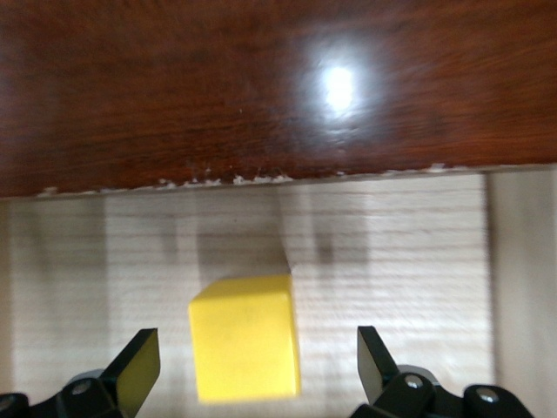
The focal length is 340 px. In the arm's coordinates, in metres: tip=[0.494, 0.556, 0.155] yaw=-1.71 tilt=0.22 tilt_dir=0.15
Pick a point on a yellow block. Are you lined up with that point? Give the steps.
Yellow block: pixel (245, 338)
Going straight down, the gripper lands at: (258, 333)
Gap right in the image ≈ -0.003 m
Gap up in the image ≈ 0.003 m
Image right, in the arm's axes = (cos(yaw), sin(yaw)) = (cos(-1.71), sin(-1.71)) = (-0.139, -0.990)
Image up, in the arm's axes = (-sin(yaw), cos(yaw)) = (0.990, -0.139)
Move = gap right · image right + gap up · image up = -0.003 · (-0.139, -0.990) + 0.003 · (0.990, -0.139) = (0.003, 0.003) m
New position = tip + move = (0.494, 0.556) + (0.003, 0.003) = (0.497, 0.559) m
Length of the move = √(0.003² + 0.003²) = 0.004 m
Lined up (within 0.02 m)? 0.004 < 0.02, so yes
